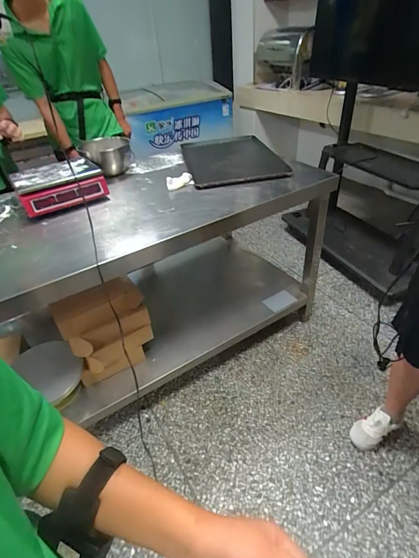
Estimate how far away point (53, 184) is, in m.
1.23
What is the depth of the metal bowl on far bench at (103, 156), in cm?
152.7
